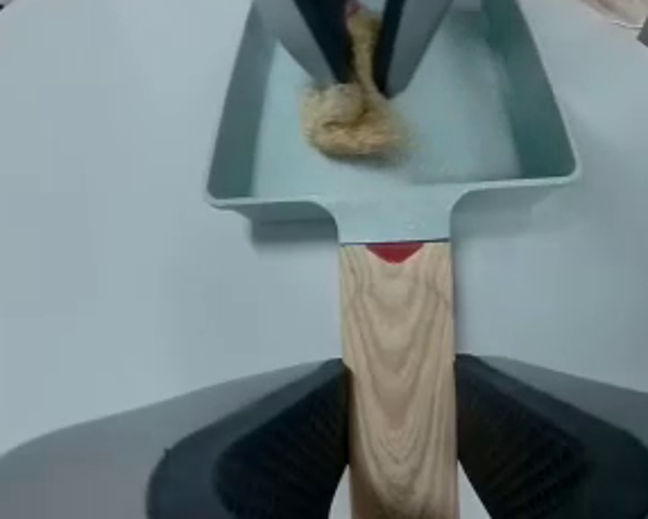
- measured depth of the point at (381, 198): 12.3 cm.
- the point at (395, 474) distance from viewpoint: 9.8 cm.
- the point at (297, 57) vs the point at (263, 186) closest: The point at (297, 57).
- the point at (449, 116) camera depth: 16.8 cm.
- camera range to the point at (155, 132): 20.8 cm.
